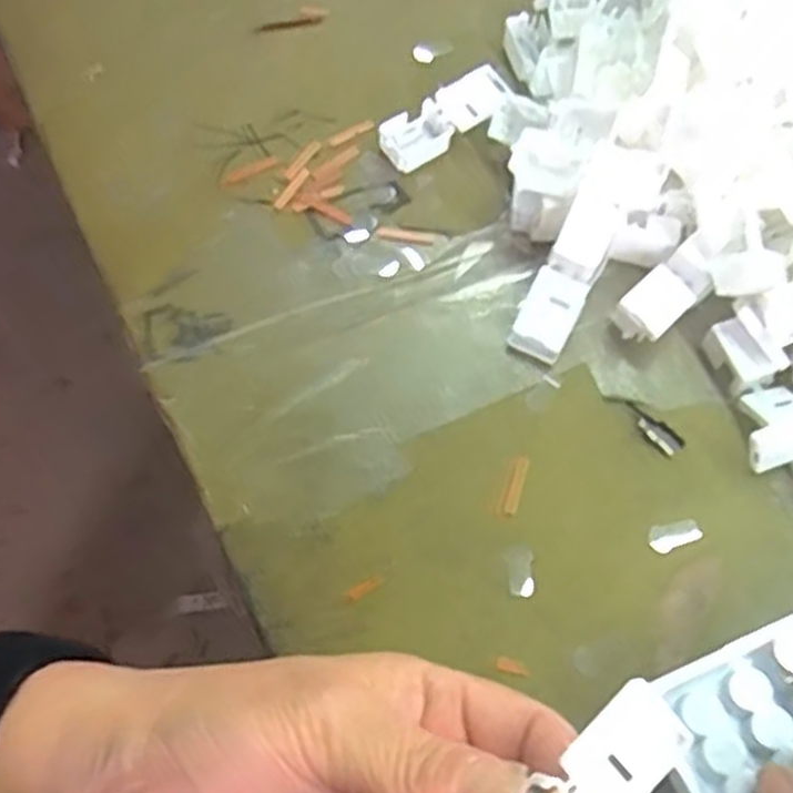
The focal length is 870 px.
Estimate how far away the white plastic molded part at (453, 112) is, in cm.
34.8
